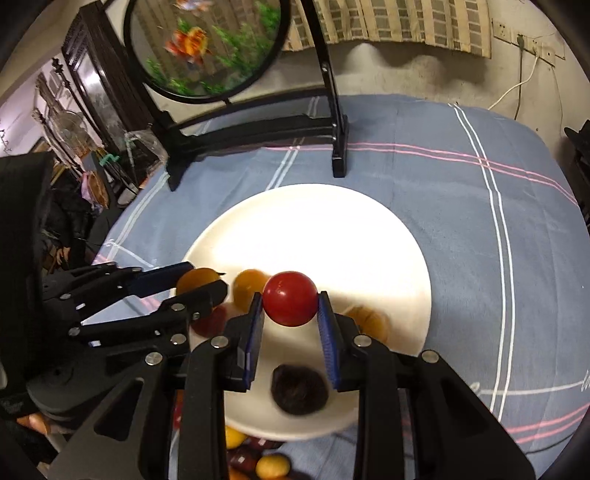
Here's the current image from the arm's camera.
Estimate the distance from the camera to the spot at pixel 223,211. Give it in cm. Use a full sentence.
The range from the camera to the spot at pixel 223,211 is 31.4cm.
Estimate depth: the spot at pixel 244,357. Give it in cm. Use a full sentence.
The camera depth at the spot at pixel 244,357 is 7.1cm.
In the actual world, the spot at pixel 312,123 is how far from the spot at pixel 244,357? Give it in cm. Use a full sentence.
The estimated distance from the spot at pixel 244,357 to the spot at pixel 312,123 is 33.4cm.
